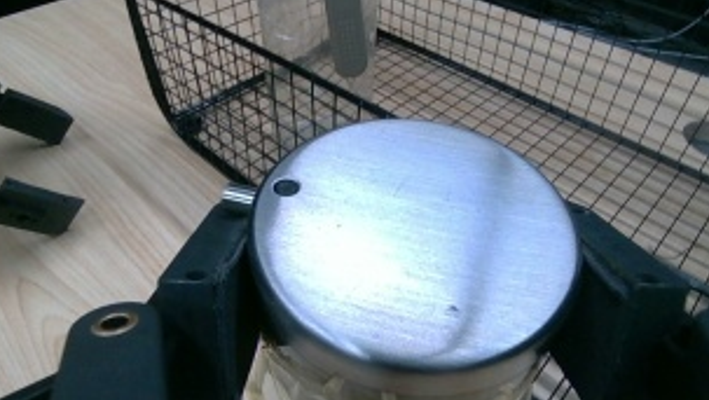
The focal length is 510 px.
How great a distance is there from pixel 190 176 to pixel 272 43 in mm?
107

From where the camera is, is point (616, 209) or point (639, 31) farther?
point (639, 31)

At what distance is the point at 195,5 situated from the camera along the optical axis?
0.49 metres

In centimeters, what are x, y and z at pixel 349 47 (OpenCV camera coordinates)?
(-0.2, -6.5, 21.8)

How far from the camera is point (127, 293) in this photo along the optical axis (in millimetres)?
248

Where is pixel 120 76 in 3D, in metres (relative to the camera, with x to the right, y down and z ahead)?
(-0.183, -0.097, 0.395)

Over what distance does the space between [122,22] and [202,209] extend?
26.9cm

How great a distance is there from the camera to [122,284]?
0.25 meters

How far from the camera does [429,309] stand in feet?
0.20

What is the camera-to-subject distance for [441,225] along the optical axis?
0.07m

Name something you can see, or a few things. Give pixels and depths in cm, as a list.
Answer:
- jar [408,300]: 6.3 cm

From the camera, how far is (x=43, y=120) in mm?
316

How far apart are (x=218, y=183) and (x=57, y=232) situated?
0.09 metres

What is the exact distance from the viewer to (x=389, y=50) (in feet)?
1.40

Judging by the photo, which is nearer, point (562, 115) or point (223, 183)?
point (223, 183)

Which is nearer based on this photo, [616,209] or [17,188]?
[17,188]

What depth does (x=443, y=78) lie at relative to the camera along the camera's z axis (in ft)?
1.30
